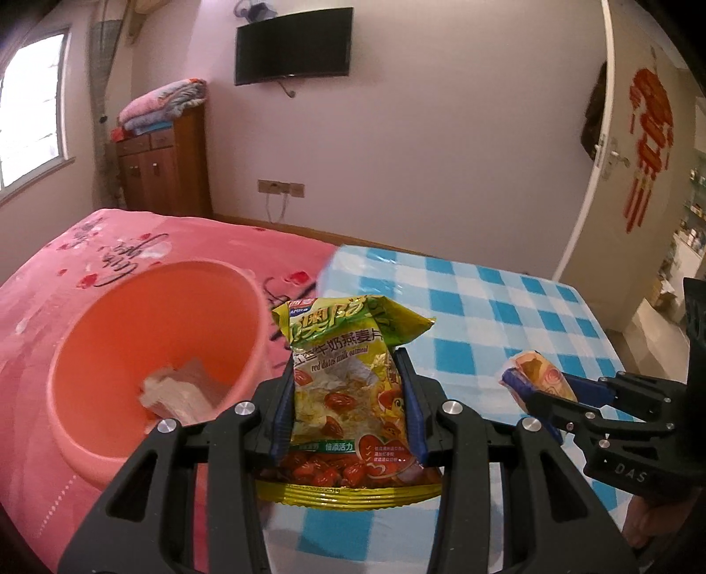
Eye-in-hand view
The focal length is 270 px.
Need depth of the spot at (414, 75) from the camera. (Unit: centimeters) 102.4 centimeters.
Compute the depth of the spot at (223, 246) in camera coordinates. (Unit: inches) Roughly 27.2 inches.
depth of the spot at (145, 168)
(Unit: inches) Close to 57.9 inches.
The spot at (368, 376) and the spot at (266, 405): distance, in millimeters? Around 40 millimeters.
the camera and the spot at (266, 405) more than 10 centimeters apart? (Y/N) N.
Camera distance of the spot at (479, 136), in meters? About 1.120 meters.
